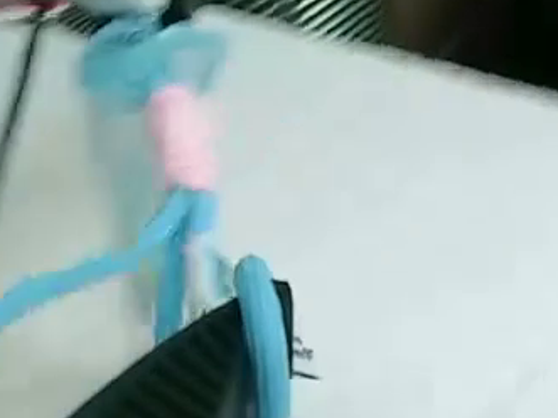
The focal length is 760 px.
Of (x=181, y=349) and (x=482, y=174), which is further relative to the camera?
(x=482, y=174)

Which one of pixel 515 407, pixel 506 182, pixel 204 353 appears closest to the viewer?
pixel 204 353

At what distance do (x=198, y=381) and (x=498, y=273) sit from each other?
1.192 feet

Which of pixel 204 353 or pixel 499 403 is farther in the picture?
pixel 499 403

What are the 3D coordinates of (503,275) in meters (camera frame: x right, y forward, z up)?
(0.133, 0.442, -0.040)

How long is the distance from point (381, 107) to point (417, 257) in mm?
181

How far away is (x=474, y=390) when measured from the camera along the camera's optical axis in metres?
0.380

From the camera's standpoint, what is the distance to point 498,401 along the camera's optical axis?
0.374 m

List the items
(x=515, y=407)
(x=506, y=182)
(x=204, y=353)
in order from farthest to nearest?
(x=506, y=182) → (x=515, y=407) → (x=204, y=353)

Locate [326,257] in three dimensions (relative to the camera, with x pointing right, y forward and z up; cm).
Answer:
(2.9, 46.8, -3.0)

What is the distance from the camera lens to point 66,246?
1.637 feet

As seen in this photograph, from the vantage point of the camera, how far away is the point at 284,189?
52.7 cm

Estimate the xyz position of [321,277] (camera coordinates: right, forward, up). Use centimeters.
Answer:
(2.5, 45.5, -4.1)

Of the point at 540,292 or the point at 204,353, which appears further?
the point at 540,292

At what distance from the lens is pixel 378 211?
1.637 ft

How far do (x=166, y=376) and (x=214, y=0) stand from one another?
1.186 meters

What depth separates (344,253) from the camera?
0.469 metres

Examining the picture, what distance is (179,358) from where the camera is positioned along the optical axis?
0.373 ft

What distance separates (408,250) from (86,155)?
0.259m

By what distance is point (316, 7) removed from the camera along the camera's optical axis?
4.720 feet

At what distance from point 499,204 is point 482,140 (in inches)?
3.04

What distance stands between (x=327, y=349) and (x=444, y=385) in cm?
6.5

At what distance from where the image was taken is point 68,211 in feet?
1.735
